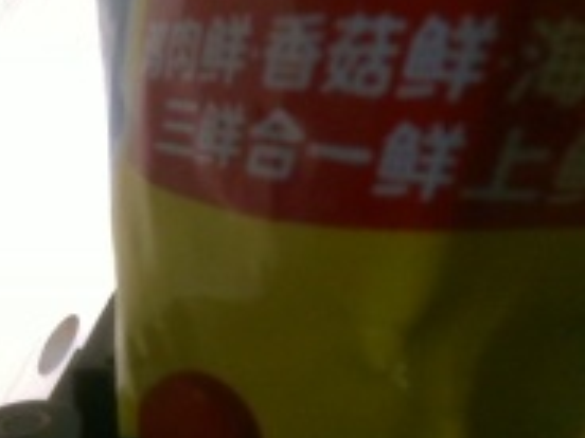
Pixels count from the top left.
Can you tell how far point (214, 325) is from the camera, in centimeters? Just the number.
6.2
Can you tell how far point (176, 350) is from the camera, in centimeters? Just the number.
6.4
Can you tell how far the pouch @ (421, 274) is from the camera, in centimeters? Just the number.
5.5
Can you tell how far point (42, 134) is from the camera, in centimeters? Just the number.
36.9
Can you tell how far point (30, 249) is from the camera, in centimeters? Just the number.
40.9
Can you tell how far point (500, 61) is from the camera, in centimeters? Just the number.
5.0
